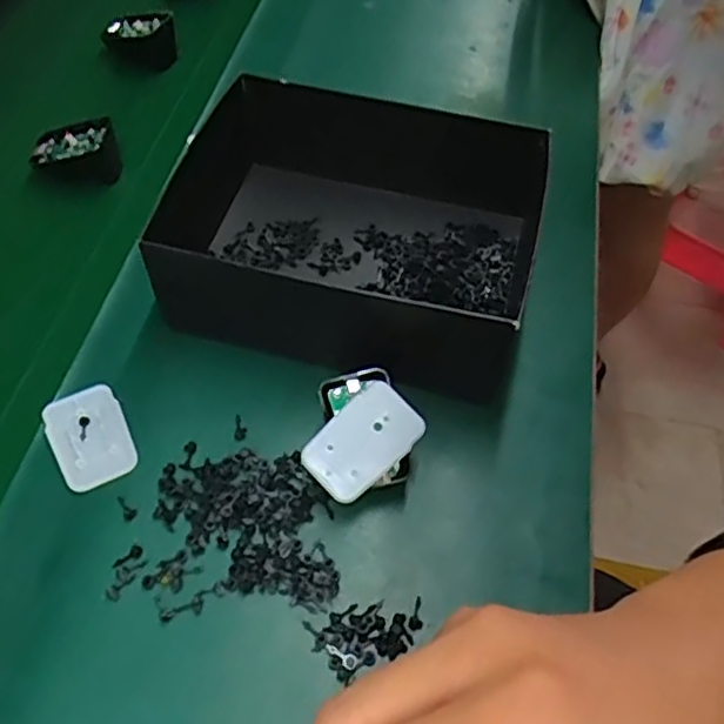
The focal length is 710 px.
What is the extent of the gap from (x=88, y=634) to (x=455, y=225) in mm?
377

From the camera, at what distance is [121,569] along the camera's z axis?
1.304ft

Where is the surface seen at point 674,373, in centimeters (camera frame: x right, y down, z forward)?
(60.0, 2.1, 137.3)

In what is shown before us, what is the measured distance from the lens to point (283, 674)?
0.374m

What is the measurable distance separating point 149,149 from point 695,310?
1.244 metres

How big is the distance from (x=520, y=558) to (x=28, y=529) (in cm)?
28.2

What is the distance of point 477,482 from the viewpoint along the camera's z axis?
444 millimetres

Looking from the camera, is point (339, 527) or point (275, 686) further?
point (339, 527)

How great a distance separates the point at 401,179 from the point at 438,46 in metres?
0.250

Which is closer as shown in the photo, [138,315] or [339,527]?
[339,527]

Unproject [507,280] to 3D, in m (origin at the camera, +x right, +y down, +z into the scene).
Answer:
(0.106, -0.060, 0.524)

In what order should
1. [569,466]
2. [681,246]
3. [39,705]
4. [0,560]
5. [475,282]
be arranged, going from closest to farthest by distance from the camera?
[39,705], [0,560], [569,466], [475,282], [681,246]

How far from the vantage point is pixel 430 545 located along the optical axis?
0.417m

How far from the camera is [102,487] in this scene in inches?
16.70

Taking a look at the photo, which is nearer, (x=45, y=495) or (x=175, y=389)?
(x=45, y=495)

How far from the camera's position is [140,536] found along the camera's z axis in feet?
1.342

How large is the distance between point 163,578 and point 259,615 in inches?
2.26

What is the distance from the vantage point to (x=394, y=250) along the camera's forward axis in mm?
539

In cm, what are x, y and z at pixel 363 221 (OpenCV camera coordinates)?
(0.1, -11.0, 55.7)

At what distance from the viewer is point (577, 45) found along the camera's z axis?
744 mm

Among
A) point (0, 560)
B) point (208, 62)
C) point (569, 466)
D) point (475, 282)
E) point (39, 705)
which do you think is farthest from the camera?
point (208, 62)

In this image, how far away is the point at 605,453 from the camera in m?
1.245

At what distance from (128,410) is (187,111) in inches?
12.41
